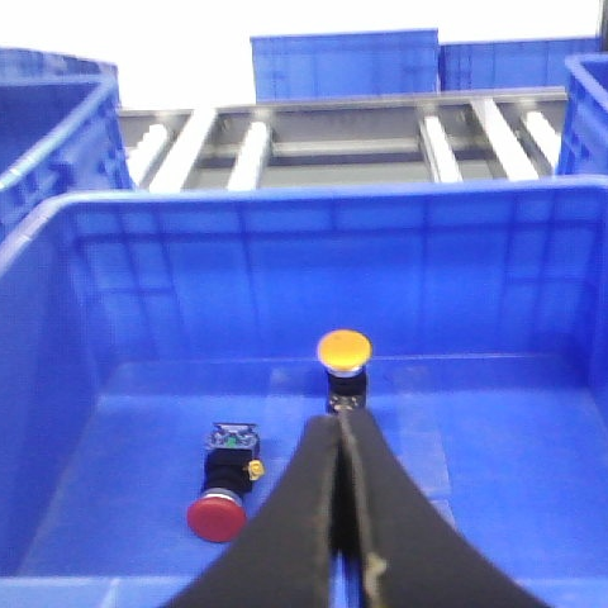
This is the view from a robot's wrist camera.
Question: Which horizontal direction does the blue box at (511, 63) take toward the blue crate at (380, 62) in this image, right or left?
[1] left
[2] right
Answer: [1]

Question: Does the yellow button at (345, 348) measure more than 20 mm in width?
[1] No
[2] Yes
Answer: [2]

Question: quick one: does the yellow button at (345, 348) move right or left to get to the red button at (214, 518)?
[1] left
[2] right
Answer: [1]

Question: Going by the picture alone, is the red button at (214, 518) up or down from the blue crate at (380, 62)? Pick one.
[1] down
[2] up
Answer: [1]

Question: The blue crate at (380, 62) won't move. To reach it, does the yellow button at (345, 348) go up or down in the image?
[1] down
[2] up
Answer: [2]

Question: If the robot picked up the blue box at (511, 63), which way would it have to carry it in the image to reach the red button at (214, 518), down or up?
[1] down
[2] up
Answer: [1]

